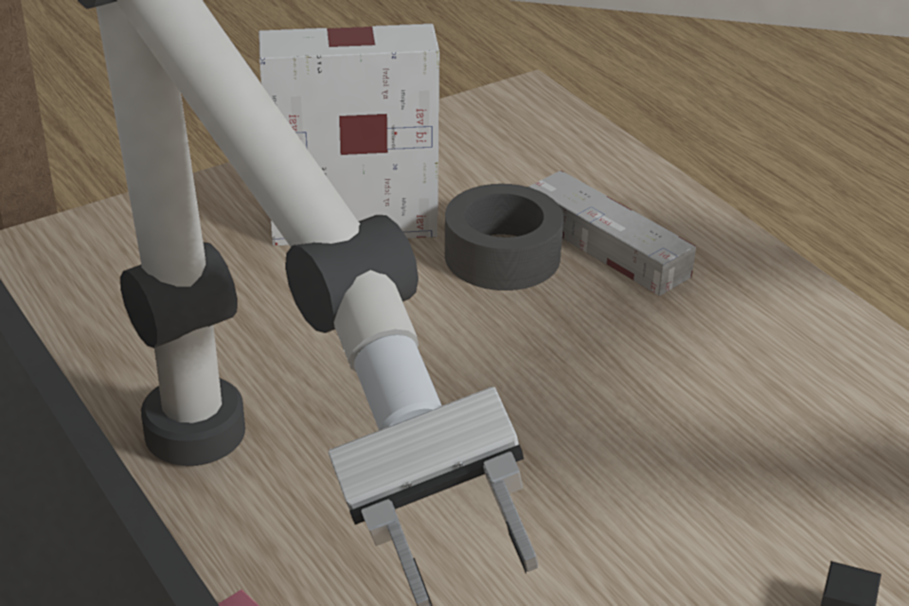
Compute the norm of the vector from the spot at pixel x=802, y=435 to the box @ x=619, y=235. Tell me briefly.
0.28 m
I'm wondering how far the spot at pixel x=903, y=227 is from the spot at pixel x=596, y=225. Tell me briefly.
About 1.68 m.
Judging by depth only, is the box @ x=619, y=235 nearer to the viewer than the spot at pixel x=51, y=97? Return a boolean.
true
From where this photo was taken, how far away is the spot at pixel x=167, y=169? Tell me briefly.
Close to 1.07 m.
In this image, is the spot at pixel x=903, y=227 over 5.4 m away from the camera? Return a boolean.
false
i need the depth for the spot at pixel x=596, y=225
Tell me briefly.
It's about 1.43 m away.
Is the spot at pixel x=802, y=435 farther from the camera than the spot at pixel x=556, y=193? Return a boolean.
false
